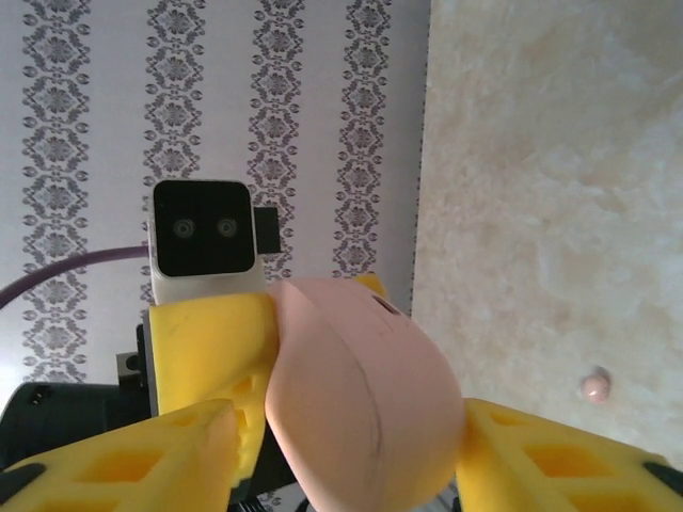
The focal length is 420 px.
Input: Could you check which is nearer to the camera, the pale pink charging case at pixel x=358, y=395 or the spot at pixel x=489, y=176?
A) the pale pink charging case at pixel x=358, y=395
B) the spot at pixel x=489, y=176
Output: A
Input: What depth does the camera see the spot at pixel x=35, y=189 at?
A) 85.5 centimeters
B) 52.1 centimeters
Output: B
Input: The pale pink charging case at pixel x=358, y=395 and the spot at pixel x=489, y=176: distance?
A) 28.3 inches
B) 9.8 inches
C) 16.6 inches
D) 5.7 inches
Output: C
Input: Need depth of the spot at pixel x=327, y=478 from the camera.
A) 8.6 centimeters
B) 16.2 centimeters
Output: A
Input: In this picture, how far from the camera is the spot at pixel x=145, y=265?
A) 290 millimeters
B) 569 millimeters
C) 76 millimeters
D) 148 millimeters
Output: B
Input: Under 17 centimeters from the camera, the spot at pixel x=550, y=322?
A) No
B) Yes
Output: A
